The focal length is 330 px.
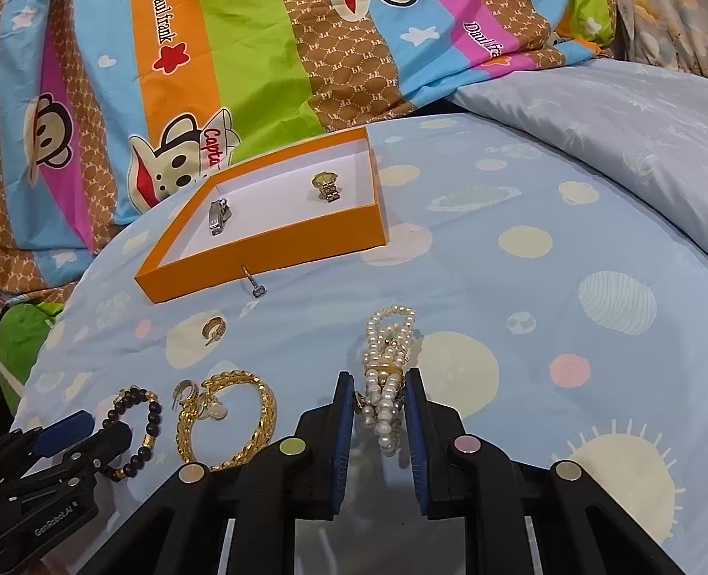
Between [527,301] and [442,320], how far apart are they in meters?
0.05

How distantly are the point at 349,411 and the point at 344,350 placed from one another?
70 millimetres

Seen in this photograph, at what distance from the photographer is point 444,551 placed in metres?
0.09

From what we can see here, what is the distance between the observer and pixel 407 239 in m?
0.22

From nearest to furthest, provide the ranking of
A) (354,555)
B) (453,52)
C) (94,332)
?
(354,555)
(94,332)
(453,52)

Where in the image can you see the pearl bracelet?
(386, 369)

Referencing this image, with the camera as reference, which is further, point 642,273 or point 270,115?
point 270,115

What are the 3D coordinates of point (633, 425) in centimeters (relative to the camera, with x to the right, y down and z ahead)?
(11.2, 5.5, 9.0)

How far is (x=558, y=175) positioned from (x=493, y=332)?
0.18 meters

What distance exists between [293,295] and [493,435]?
142mm

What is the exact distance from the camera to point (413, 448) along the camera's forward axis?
8.0 cm

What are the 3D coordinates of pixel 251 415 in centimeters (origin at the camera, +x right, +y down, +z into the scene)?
(-5.1, 6.2, 14.9)

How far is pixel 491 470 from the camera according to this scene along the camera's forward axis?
6.1 cm

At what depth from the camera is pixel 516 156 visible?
0.28 m

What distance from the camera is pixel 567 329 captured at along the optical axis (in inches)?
5.29

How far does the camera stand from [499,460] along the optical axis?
0.208ft

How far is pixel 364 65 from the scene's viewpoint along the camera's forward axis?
44.6cm

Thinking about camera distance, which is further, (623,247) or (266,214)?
(266,214)
